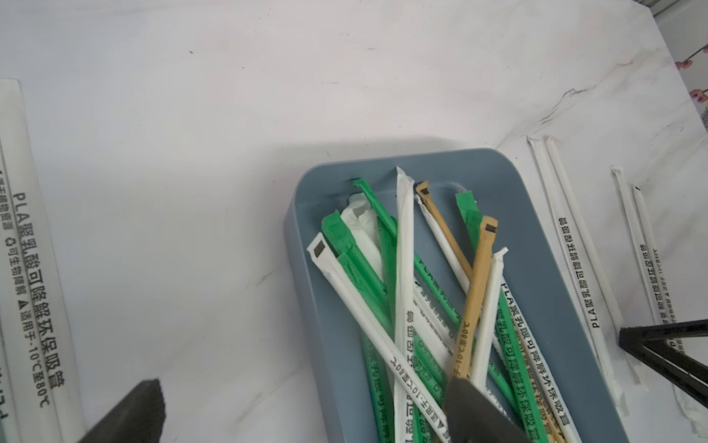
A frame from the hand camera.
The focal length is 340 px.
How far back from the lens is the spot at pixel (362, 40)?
30.5 cm
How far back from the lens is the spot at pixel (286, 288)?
20.7 cm
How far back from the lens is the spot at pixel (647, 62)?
57.5 cm
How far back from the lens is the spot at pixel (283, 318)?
20.1 cm
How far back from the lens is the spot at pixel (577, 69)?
46.9 cm
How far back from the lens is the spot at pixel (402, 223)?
22.3 cm
